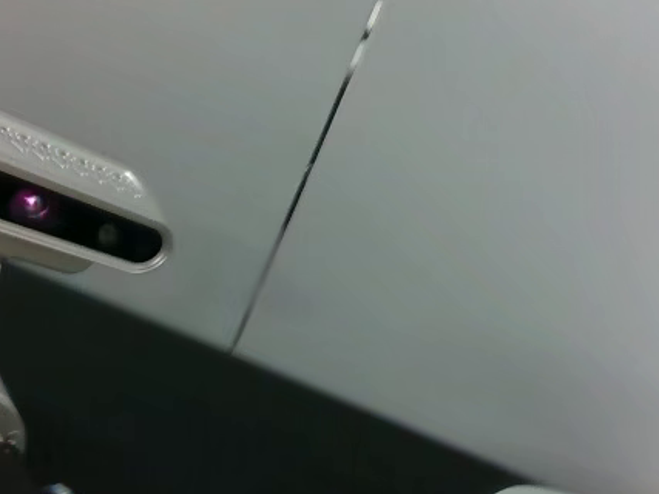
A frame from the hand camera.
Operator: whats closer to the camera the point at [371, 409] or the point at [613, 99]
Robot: the point at [613, 99]
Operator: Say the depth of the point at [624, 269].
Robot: 59.2 centimeters
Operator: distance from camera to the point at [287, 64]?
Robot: 56.3 centimeters
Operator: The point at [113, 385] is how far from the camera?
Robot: 59.0 centimeters
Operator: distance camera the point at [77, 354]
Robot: 60.2 centimeters
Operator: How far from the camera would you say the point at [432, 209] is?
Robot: 59.4 centimeters
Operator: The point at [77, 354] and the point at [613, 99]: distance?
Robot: 36.3 centimeters
